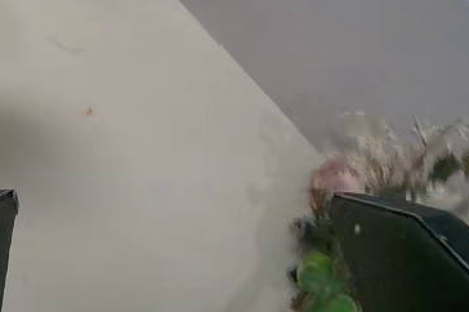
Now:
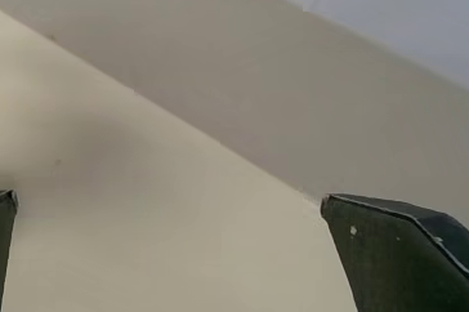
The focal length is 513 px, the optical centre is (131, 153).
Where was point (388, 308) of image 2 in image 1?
on the gripper
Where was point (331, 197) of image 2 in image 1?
on the gripper
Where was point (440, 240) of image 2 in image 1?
on the gripper
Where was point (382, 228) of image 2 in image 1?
on the gripper
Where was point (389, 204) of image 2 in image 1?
on the gripper
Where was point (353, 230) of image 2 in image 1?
on the gripper
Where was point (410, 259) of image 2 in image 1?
on the gripper
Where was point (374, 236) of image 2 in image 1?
on the gripper
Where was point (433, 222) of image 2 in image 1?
on the gripper
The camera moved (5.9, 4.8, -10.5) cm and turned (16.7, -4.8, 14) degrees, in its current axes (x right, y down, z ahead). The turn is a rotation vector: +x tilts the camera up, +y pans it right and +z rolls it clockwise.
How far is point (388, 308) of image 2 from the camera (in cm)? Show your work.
Same point in image 1: it moves with the camera, so can't triangulate
Depth by eye ≈ 8.1 cm
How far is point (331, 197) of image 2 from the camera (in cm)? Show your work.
Same point in image 1: it moves with the camera, so can't triangulate
Depth by eye ≈ 10.5 cm
